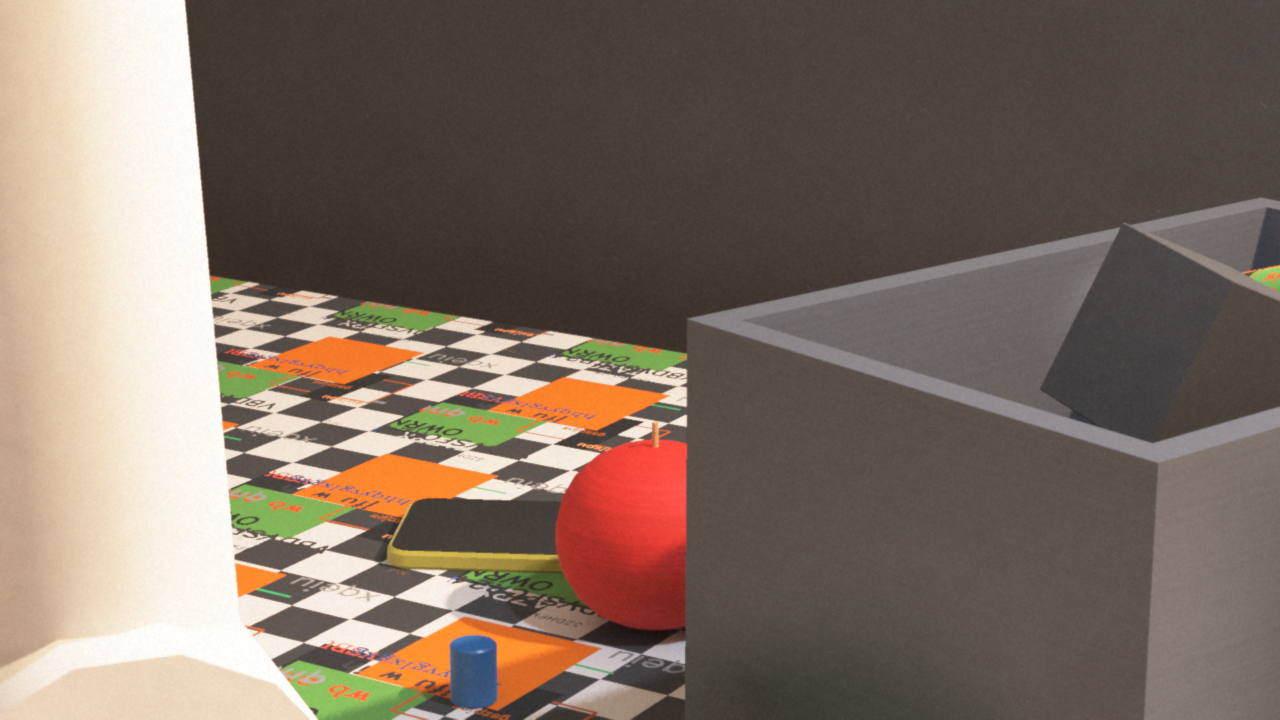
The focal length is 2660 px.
The distance from the camera to the cylinder at pixel (473, 671) is 991 millimeters.
The depth of the block at pixel (1168, 343) is 875 millimeters.
The picture puts the point at (418, 537) at a depth of 1156 millimeters.
The range from the camera to the point at (434, 64) is 1619 millimeters.
From the lens, the point at (1251, 523) is about 764 millimeters away.
The estimated distance from the block at pixel (1168, 343) to the cylinder at pixel (473, 671) is 289 millimeters.
